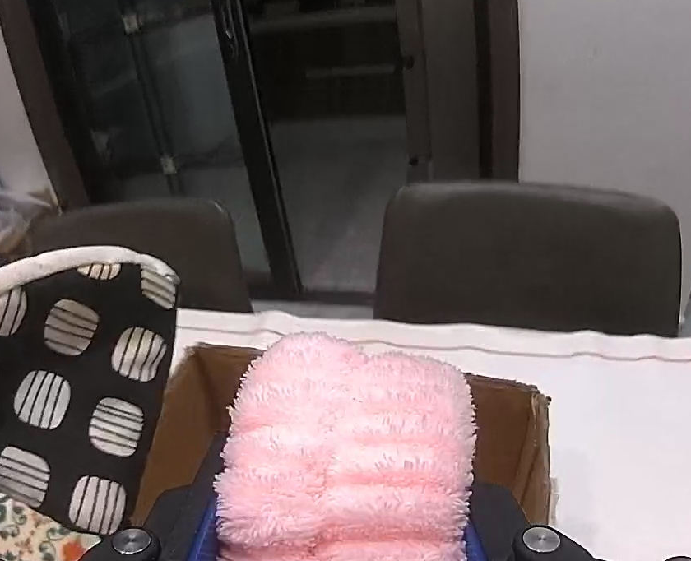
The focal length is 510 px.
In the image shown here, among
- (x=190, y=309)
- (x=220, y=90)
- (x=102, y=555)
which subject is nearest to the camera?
(x=102, y=555)

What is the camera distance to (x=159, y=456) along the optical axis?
296mm

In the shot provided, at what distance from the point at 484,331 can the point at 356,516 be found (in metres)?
0.471

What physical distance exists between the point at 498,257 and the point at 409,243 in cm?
10.6

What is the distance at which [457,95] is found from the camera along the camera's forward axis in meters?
1.386

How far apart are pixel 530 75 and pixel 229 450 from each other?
122.9 centimetres

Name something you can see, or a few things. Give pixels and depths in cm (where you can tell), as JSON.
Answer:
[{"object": "fluffy pink cloth", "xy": [348, 486], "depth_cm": 8.8}, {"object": "open cardboard box", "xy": [529, 445]}, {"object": "spotted mitt", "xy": [64, 404], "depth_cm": 13.4}]

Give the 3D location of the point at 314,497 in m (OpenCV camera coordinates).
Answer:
(-0.006, 0.040, 0.088)

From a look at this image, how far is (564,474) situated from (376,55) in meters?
3.074

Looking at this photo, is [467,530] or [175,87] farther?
[175,87]

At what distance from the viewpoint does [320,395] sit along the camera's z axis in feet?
0.341

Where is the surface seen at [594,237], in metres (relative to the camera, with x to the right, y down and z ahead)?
(0.287, -0.053, 0.535)

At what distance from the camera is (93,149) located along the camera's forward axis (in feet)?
5.413

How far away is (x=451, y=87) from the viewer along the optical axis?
1.380 m

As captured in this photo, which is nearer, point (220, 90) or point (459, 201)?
point (459, 201)

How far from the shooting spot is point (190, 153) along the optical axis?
1.592 metres

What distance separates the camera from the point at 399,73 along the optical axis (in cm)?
304.9

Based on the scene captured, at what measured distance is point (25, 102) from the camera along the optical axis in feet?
4.705
